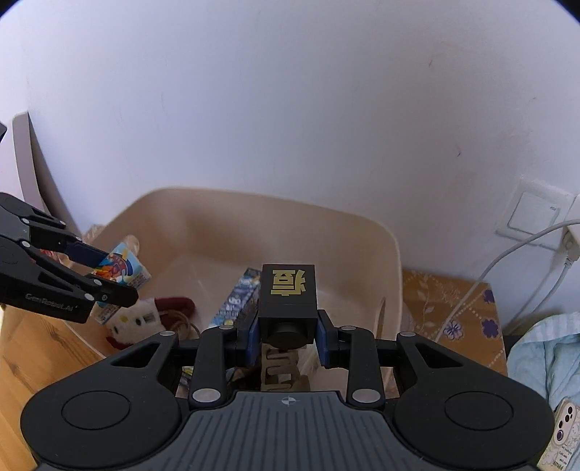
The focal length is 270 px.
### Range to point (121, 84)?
Approx. 24.0 cm.

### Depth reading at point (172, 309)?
Approx. 28.5 cm.

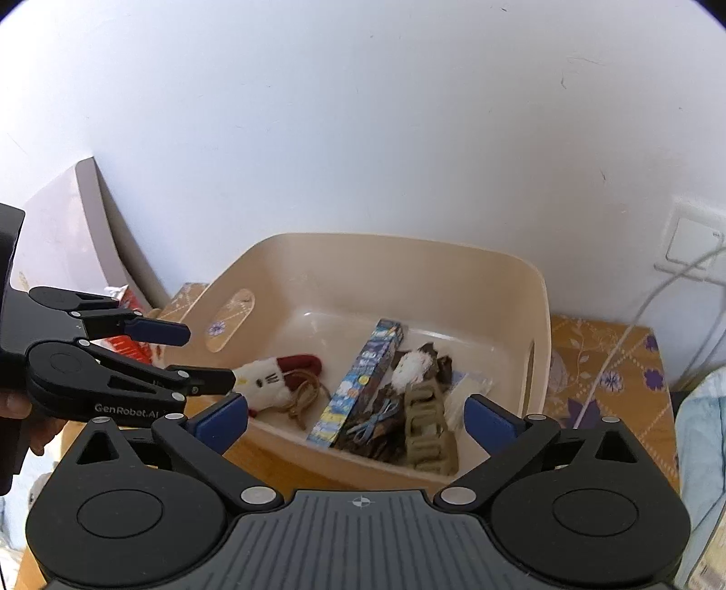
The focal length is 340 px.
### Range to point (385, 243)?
Approx. 31.5 cm.

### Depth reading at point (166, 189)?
Approx. 40.1 cm.

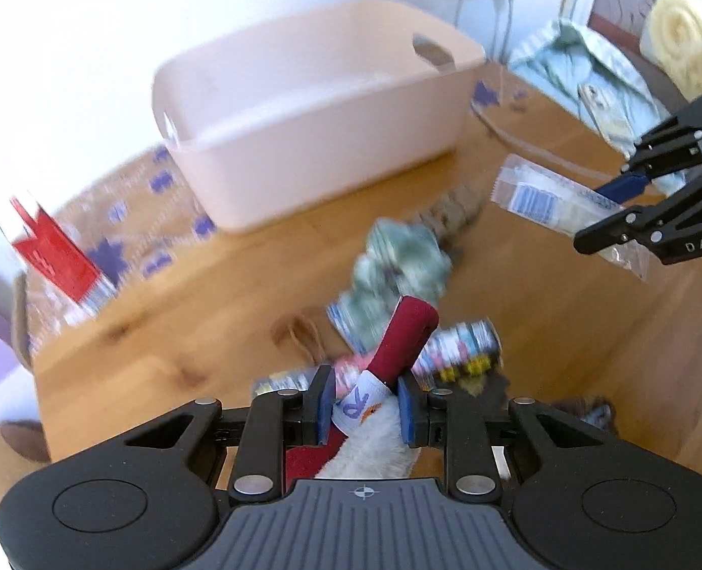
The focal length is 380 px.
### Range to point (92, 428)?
Approx. 24.7 cm.

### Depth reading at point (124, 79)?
Approx. 32.3 cm.

